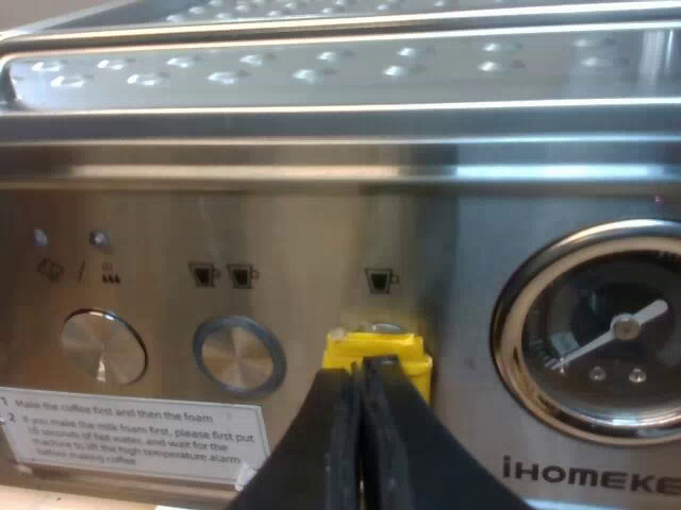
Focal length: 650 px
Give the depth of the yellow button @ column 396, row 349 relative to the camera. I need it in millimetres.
120 millimetres
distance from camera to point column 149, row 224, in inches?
4.8 inches
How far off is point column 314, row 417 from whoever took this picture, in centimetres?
9.5 centimetres
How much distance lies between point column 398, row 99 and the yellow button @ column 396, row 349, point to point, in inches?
1.8 inches
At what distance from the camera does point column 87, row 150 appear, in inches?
4.6 inches
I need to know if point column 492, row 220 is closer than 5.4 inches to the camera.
yes
